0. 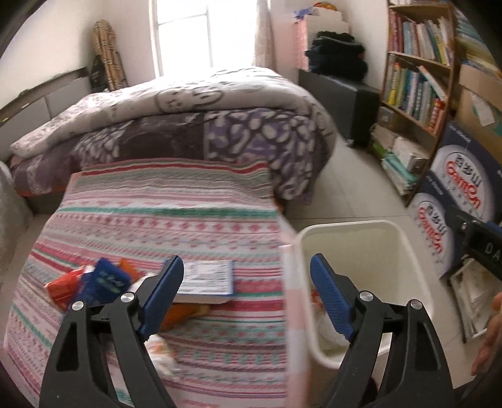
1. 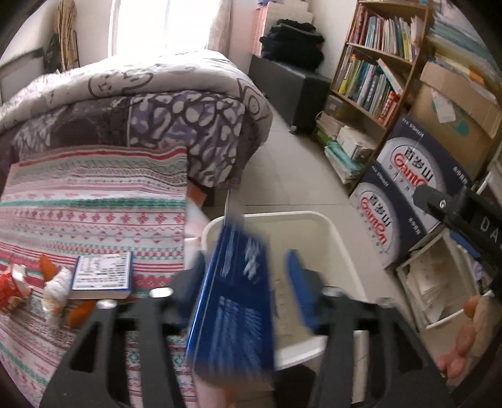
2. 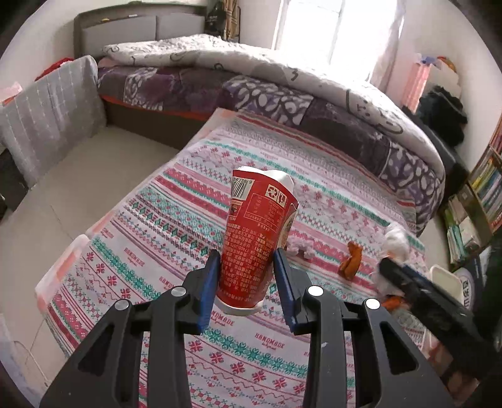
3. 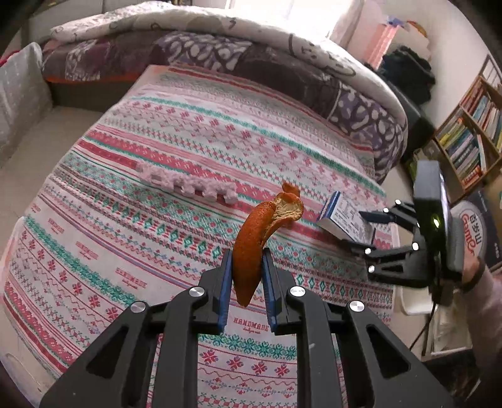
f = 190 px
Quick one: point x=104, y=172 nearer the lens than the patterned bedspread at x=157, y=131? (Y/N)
Y

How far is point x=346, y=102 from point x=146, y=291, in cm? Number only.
56.0

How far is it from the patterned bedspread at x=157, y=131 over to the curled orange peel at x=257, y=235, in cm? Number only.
26.3

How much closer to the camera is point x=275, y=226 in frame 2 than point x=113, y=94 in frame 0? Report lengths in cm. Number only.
116.8

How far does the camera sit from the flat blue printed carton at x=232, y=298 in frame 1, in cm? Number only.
9.0

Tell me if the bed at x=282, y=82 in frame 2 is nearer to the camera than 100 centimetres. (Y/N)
Y

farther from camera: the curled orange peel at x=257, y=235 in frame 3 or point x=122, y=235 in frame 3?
point x=122, y=235 in frame 3

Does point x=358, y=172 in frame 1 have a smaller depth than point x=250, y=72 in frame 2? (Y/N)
N

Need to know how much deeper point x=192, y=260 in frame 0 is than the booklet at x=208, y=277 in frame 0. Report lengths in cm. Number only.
4.3

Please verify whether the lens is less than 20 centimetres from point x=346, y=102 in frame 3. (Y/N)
N

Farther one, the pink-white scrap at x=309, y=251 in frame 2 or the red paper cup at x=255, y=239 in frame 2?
pink-white scrap

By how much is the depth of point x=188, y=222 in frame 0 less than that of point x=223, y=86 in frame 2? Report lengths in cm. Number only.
20.7

